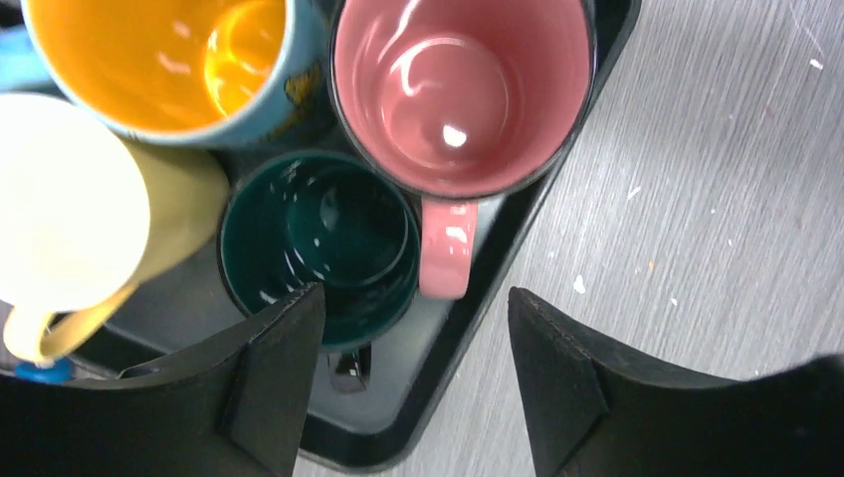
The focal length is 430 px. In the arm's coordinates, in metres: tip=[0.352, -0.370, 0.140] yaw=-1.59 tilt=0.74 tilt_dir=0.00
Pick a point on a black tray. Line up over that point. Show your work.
Black tray: pixel (364, 426)
Spot straight below the gripper: (415, 283)
Offset right in the image ≈ -0.039 m
Offset up in the image ≈ -0.125 m
Image right, in the arm's axes = (cos(yaw), sin(yaw)) = (cos(-1.59), sin(-1.59)) = (-0.019, -1.000)
Image up, in the arm's axes = (-sin(yaw), cos(yaw)) = (1.000, -0.019)
Move = offset right × image right + offset up × image up = -0.039 × (-0.019, -1.000) + (-0.125) × (1.000, -0.019) = (-0.124, 0.041) m
Target = tip + move = (0.352, -0.370) + (-0.124, 0.041) = (0.228, -0.329) m
Distance to move = √((-0.124)² + 0.041²) = 0.131 m
Lined up before moving (within 0.02 m)? 0.131 ≥ 0.02, so no
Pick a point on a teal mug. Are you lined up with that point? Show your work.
Teal mug: pixel (317, 224)
Spot straight below the gripper: (415, 283)
Offset right in the image ≈ -0.062 m
Offset up in the image ≈ 0.013 m
Image right, in the arm's axes = (cos(yaw), sin(yaw)) = (cos(-1.59), sin(-1.59)) = (-0.019, -1.000)
Image up, in the arm's axes = (-sin(yaw), cos(yaw)) = (1.000, -0.019)
Move = offset right × image right + offset up × image up = -0.062 × (-0.019, -1.000) + 0.013 × (1.000, -0.019) = (0.014, 0.062) m
Target = tip + move = (0.352, -0.370) + (0.014, 0.062) = (0.366, -0.308) m
Distance to move = √(0.014² + 0.062²) = 0.064 m
Lined up (within 0.02 m)? 0.064 ≥ 0.02, so no
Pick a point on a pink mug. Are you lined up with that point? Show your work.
Pink mug: pixel (461, 74)
Spot straight below the gripper: (415, 283)
Offset right in the image ≈ 0.018 m
Offset up in the image ≈ 0.077 m
Image right, in the arm's axes = (cos(yaw), sin(yaw)) = (cos(-1.59), sin(-1.59)) = (-0.019, -1.000)
Image up, in the arm's axes = (-sin(yaw), cos(yaw)) = (1.000, -0.019)
Move = offset right × image right + offset up × image up = 0.018 × (-0.019, -1.000) + 0.077 × (1.000, -0.019) = (0.077, -0.019) m
Target = tip + move = (0.352, -0.370) + (0.077, -0.019) = (0.429, -0.389) m
Distance to move = √(0.077² + (-0.019)²) = 0.079 m
Lined up (within 0.02 m)? 0.079 ≥ 0.02, so no
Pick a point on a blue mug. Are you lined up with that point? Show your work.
Blue mug: pixel (135, 79)
Spot straight below the gripper: (415, 283)
Offset right in the image ≈ -0.114 m
Offset up in the image ≈ 0.080 m
Image right, in the arm's axes = (cos(yaw), sin(yaw)) = (cos(-1.59), sin(-1.59)) = (-0.019, -1.000)
Image up, in the arm's axes = (-sin(yaw), cos(yaw)) = (1.000, -0.019)
Move = offset right × image right + offset up × image up = -0.114 × (-0.019, -1.000) + 0.080 × (1.000, -0.019) = (0.082, 0.112) m
Target = tip + move = (0.352, -0.370) + (0.082, 0.112) = (0.434, -0.258) m
Distance to move = √(0.082² + 0.112²) = 0.139 m
Lined up (within 0.02 m)? 0.139 ≥ 0.02, so no
